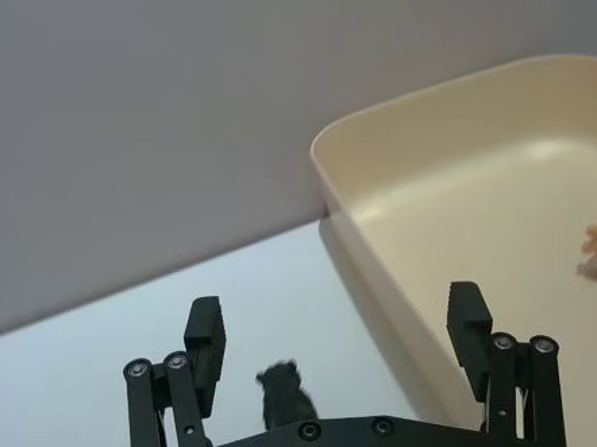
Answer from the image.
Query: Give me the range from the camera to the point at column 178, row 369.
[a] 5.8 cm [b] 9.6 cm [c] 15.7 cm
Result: [c]
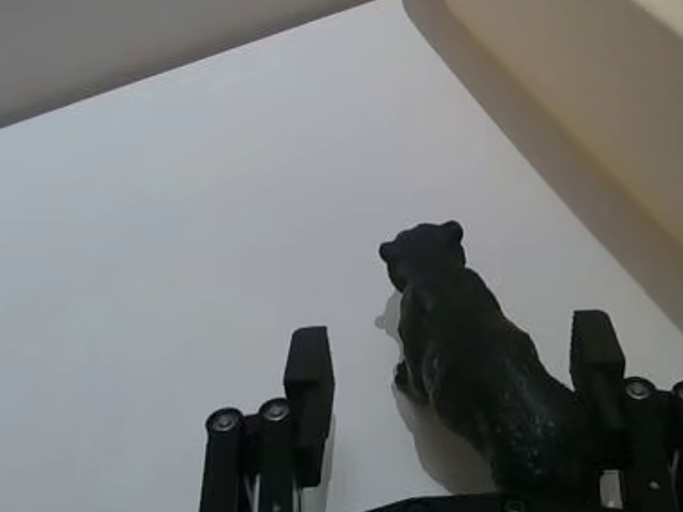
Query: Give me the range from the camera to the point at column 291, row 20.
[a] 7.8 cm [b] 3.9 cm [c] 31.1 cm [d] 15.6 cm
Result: [c]
